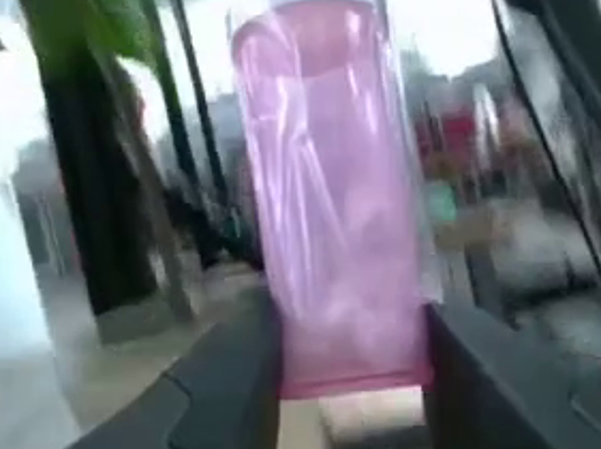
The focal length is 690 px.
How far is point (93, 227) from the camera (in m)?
0.384
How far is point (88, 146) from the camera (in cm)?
37.8
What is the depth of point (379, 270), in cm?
10.5
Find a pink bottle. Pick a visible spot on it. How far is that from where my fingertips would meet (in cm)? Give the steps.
Where the fingertips would meet: pixel (358, 311), depth: about 10.9 cm
Pink bottle: pixel (328, 142), depth: about 11.0 cm
Forward = object depth - fingertip depth = 11.0 - 10.9 = 0.1 cm
Right of the fingertips: about -0.5 cm
Down from the fingertips: about -2.7 cm
Total distance = sqrt(forward^2 + right^2 + down^2) = sqrt(0.1^2 + (-0.5)^2 + (-2.7)^2) = 2.7 cm
